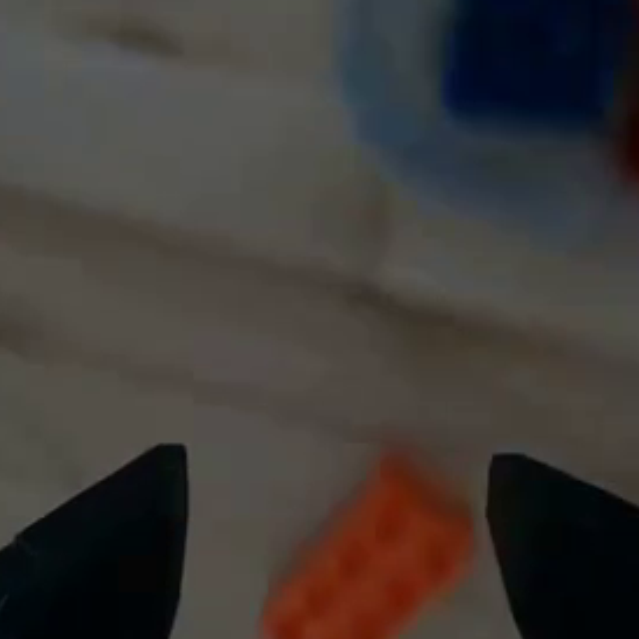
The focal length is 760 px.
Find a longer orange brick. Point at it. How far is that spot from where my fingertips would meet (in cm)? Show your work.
Where the fingertips would meet: at (347, 474), depth ~ 10.9 cm
Longer orange brick: at (367, 567), depth ~ 20.6 cm
Forward = object depth - fingertip depth = 20.6 - 10.9 = 9.7 cm
Right of the fingertips ~ 1.5 cm
Down from the fingertips ~ 4.2 cm
Distance = sqrt(forward**2 + right**2 + down**2) = sqrt(9.7**2 + 1.5**2 + 4.2**2) = 10.7 cm
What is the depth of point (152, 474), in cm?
9.4
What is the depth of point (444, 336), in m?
0.201
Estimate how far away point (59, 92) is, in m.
0.202
